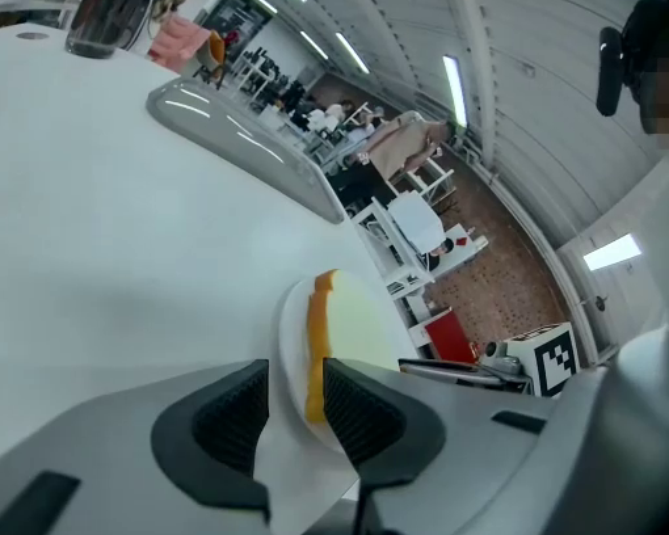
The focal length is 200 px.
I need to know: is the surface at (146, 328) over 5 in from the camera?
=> No
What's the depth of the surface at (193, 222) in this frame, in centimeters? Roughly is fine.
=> 12 cm
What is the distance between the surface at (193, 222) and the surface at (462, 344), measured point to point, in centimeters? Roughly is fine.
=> 342 cm
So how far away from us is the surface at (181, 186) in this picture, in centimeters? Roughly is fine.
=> 13 cm
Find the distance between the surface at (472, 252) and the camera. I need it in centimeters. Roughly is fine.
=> 251 cm
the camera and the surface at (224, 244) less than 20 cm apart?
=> Yes
